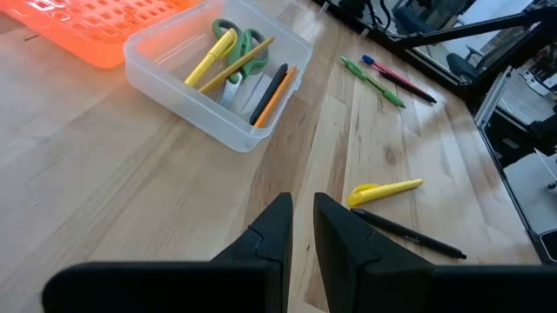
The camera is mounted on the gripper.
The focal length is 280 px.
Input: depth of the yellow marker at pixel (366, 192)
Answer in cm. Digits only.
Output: 28.4
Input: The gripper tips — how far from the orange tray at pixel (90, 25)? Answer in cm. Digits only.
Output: 27.2
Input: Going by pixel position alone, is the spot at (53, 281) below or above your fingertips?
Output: below
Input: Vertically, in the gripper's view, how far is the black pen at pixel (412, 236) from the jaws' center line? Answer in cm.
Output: down by 11.4
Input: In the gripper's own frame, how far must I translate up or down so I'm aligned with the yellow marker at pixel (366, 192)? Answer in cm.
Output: down by 7.3
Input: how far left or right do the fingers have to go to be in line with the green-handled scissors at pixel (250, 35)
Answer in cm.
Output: left by 5.0
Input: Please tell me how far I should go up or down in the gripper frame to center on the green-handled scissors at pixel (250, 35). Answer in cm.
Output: up by 8.2
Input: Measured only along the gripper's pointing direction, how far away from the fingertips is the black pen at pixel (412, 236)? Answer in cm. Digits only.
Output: 14.3
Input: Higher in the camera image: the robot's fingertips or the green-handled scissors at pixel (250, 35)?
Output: the green-handled scissors at pixel (250, 35)
